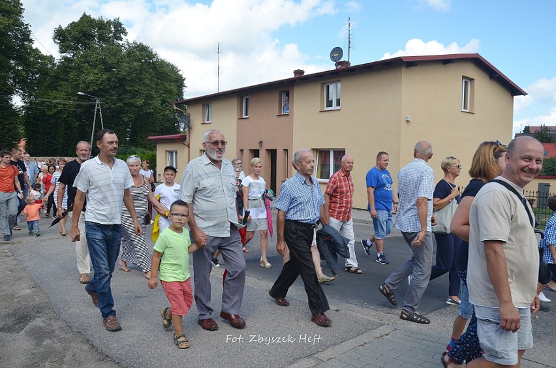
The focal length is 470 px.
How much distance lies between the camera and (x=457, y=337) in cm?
391

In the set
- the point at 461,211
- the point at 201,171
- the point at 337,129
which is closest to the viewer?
the point at 461,211

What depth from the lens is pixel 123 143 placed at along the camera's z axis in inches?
1898

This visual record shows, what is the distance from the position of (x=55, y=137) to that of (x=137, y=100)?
11228 millimetres

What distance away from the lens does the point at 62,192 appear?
264 inches

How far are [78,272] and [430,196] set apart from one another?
5322mm

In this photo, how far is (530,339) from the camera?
2.80m

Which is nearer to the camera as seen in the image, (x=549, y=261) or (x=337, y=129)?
(x=549, y=261)

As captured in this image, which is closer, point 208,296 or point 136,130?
point 208,296

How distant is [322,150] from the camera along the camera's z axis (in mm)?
21031

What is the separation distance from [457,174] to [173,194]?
4163 millimetres

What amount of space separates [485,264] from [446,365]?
1168mm

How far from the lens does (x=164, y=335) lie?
178 inches

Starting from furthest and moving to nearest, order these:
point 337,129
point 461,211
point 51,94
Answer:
point 51,94 > point 337,129 > point 461,211

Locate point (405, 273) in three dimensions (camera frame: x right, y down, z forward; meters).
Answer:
(1.43, 1.01, 5.29)

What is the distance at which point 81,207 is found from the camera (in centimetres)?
504

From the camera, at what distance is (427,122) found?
18.1 meters

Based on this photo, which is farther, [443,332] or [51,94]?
[51,94]

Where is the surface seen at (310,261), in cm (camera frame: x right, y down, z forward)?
(34, 83, 498)

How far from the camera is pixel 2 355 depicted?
164 inches

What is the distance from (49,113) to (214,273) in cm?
4440

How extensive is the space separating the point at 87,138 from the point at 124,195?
4886cm

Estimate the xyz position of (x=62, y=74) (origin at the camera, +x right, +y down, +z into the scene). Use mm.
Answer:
(-20667, -10537, 45062)
